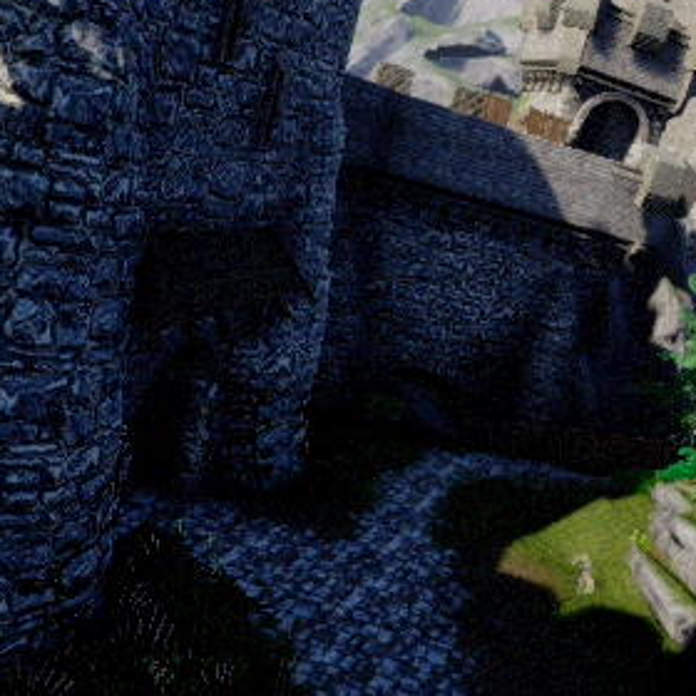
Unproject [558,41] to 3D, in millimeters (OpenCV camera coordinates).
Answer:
(8629, -12574, 31022)

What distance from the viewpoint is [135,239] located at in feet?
45.8

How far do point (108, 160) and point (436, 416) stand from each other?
17.6 metres

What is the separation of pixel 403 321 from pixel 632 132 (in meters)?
13.7

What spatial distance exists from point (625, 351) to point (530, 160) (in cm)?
821

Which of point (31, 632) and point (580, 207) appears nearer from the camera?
point (31, 632)

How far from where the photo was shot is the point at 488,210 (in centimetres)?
2715

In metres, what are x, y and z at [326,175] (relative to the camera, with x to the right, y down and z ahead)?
(-0.36, -4.29, 20.01)

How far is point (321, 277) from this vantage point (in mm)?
20667

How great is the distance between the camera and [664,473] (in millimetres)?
21112

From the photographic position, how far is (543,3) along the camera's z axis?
3196cm

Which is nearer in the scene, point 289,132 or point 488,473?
point 289,132

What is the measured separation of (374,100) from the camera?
80.9 ft

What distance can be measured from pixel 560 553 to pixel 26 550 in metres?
12.6

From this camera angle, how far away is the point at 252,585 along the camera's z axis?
1683 cm

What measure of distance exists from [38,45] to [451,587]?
1310 centimetres

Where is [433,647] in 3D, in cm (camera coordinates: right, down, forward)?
(179, 583, 1572)

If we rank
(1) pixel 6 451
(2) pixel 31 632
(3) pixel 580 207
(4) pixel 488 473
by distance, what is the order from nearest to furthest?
1. (1) pixel 6 451
2. (2) pixel 31 632
3. (4) pixel 488 473
4. (3) pixel 580 207

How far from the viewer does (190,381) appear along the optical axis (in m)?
19.1

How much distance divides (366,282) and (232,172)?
1168cm

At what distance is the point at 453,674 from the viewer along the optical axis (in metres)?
15.0

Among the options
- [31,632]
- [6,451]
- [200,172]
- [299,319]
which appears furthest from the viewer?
[299,319]
